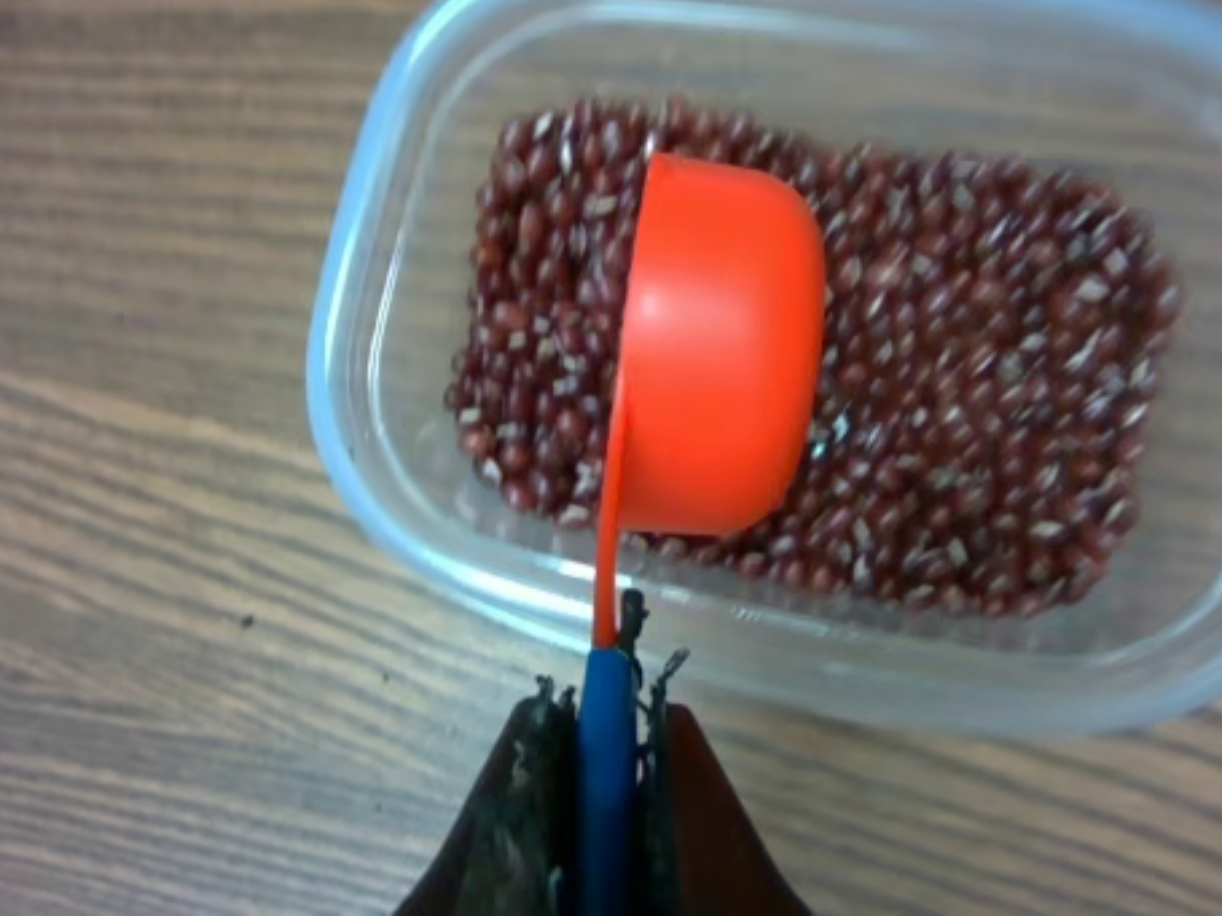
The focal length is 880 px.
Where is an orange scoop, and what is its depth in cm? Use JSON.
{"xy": [726, 280], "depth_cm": 12.4}
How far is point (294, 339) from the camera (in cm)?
22.7
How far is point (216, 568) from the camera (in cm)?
22.0
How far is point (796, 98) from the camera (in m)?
0.17
